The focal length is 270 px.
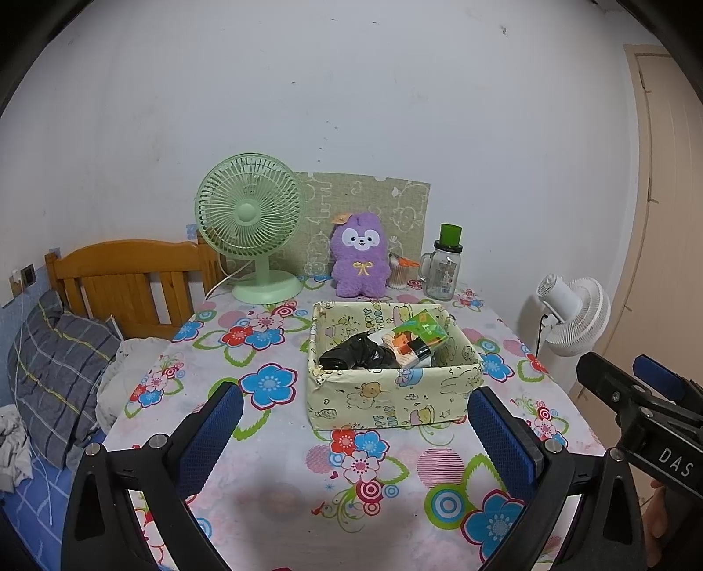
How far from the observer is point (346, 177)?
2.113 feet

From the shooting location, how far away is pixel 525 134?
585 mm

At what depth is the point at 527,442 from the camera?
0.066 meters

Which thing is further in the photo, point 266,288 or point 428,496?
point 266,288

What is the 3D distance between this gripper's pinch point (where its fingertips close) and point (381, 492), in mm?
188

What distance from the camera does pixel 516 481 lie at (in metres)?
0.061

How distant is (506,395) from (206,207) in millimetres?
622

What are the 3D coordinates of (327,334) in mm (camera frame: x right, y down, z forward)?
(-39, 41, 401)

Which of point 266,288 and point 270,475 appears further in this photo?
point 266,288

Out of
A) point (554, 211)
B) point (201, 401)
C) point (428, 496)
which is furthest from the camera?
point (554, 211)

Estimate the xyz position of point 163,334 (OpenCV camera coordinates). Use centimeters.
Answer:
(-66.2, 9.5, 76.7)

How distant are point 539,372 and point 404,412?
31.3cm

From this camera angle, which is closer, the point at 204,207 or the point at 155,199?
the point at 204,207

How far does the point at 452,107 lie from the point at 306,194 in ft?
1.576

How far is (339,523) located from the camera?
0.642 ft

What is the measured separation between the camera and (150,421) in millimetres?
260

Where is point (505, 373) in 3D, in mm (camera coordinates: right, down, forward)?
(264, 116, 409)

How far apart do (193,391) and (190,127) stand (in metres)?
0.683

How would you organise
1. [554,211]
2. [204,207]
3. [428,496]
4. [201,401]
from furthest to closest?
1. [554,211]
2. [204,207]
3. [201,401]
4. [428,496]

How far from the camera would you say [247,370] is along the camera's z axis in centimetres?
38.4

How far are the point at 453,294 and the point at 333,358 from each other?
487 mm

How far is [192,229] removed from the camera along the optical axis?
654 mm

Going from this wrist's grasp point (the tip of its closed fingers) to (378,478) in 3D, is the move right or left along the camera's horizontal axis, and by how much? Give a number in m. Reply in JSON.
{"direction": "right", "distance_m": 0.026}

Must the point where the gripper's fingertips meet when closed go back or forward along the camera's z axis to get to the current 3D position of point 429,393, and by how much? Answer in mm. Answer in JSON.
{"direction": "forward", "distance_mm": 150}

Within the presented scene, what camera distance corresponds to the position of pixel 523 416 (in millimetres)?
317

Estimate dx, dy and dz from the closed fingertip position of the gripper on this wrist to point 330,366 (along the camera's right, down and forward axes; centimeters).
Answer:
(-2.5, 2.8, 14.5)

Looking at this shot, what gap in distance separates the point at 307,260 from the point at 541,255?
2.608 feet
